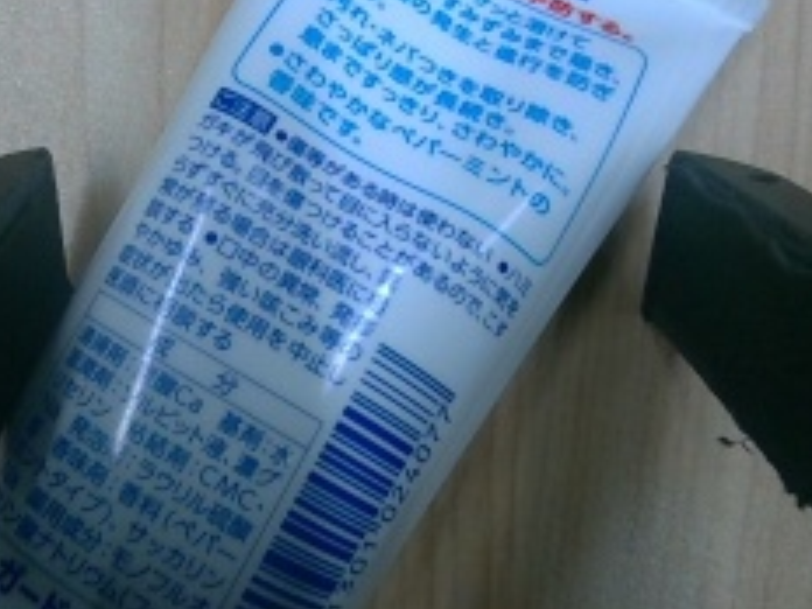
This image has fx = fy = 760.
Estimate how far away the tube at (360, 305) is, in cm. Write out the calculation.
Real size ≈ 5.0 cm
Edges: (136, 186), (507, 384)
Size in pixels = sqrt((507 - 136)^2 + (384 - 186)^2) = 421 px
Distance from the camera = focal length * real size / size in pixels = 760 * 5.0 / 421 = 9.0 cm
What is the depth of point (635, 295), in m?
0.10
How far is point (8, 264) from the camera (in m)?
0.08
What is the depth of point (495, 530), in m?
0.10
